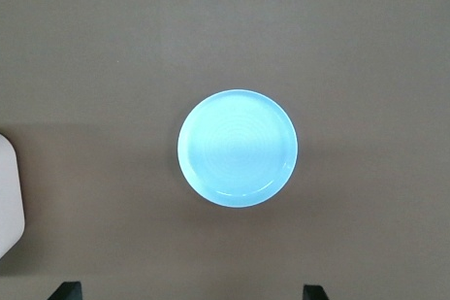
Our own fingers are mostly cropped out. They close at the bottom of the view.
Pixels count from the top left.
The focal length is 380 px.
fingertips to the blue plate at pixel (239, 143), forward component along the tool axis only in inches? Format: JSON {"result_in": 17.0}
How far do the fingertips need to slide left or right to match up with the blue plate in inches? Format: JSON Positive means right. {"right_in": 1.7}
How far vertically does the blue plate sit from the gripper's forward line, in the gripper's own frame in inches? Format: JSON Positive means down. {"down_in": -1.2}
